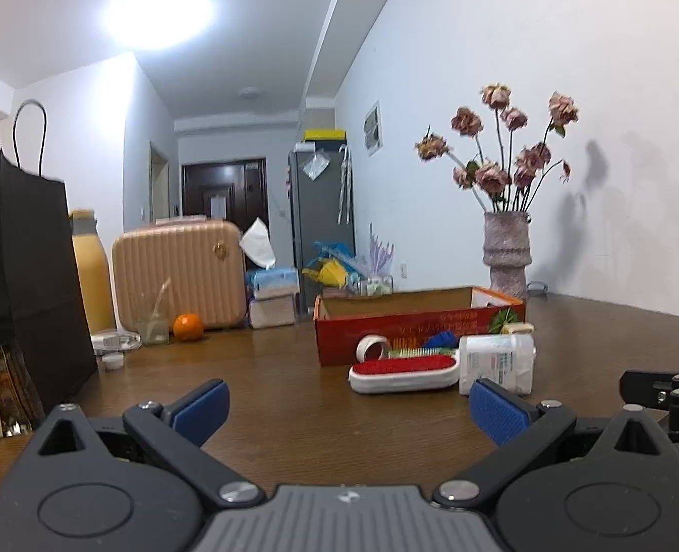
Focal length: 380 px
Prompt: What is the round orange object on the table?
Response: An orange fruit

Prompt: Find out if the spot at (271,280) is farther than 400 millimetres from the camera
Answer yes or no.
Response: Yes

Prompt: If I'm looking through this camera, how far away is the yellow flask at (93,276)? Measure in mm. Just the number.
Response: 731

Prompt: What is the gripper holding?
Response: Nothing

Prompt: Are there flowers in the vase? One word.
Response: Yes

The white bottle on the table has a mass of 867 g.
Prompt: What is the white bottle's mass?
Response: 867 g

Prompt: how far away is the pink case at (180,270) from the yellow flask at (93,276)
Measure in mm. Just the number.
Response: 225

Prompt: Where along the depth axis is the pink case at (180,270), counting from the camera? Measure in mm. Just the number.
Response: 759

